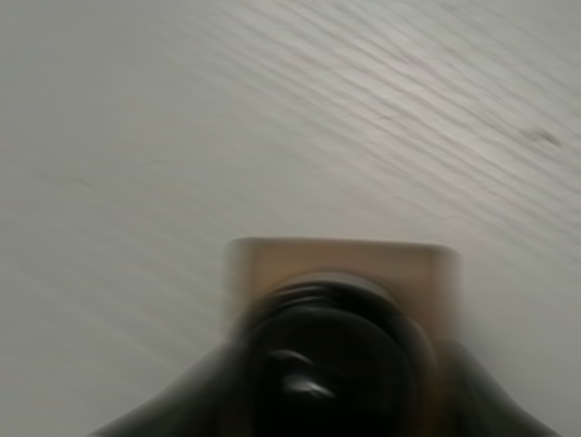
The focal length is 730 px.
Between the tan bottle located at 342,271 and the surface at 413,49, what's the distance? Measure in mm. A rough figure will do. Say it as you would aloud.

Seventy-six millimetres.

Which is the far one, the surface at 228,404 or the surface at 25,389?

The surface at 25,389.

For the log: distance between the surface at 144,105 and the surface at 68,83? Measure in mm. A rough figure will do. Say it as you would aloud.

Nineteen millimetres.

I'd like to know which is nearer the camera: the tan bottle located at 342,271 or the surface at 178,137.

The tan bottle located at 342,271.

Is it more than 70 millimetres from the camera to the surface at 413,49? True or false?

True.

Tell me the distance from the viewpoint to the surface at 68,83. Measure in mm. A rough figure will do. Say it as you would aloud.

One hundred eighty-four millimetres.

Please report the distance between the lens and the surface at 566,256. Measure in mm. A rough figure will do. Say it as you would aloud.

One hundred sixty-one millimetres.

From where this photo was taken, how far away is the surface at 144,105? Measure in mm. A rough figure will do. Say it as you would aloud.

One hundred eighty millimetres.

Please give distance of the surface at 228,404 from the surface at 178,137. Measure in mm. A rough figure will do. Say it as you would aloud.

Eighty-five millimetres.

